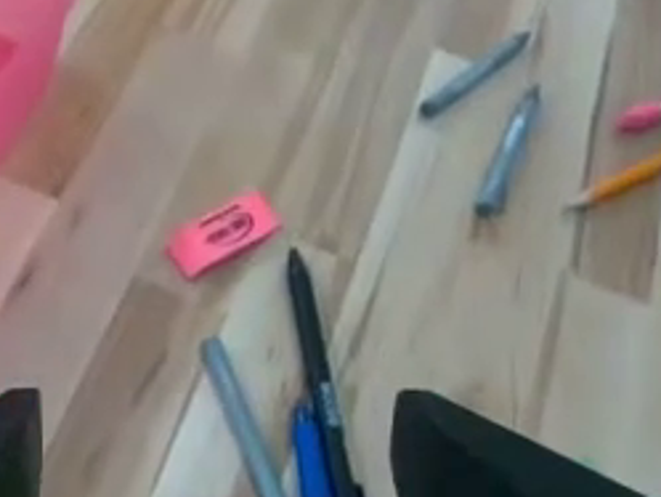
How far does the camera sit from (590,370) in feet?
1.326

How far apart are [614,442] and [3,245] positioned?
27.2 cm

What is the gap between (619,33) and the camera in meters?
0.516

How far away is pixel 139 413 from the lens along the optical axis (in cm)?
33.3

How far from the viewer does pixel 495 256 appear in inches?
16.50

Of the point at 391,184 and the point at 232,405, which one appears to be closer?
the point at 232,405

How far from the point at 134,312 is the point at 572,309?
199 mm

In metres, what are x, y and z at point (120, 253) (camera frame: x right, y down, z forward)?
(-0.091, 0.002, 0.363)

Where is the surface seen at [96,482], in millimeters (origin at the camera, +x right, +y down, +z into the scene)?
(-89, 89, 315)

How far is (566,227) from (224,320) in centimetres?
17.7

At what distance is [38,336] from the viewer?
1.099 feet

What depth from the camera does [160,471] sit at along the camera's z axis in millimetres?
325

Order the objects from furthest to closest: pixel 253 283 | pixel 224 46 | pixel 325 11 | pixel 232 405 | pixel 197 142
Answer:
pixel 325 11
pixel 224 46
pixel 197 142
pixel 253 283
pixel 232 405

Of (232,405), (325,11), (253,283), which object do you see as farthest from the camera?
(325,11)

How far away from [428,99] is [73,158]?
0.594ft

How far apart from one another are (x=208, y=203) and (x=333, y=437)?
119 mm

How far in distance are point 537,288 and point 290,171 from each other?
0.124 m

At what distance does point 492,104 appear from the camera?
0.465 metres

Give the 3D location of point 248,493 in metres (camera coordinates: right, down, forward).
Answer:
(-0.032, 0.095, 0.332)

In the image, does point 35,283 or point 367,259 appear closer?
point 35,283

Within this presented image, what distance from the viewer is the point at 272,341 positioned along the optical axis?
1.199 feet

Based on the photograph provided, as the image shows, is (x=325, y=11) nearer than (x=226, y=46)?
No

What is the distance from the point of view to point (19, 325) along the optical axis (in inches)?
13.16
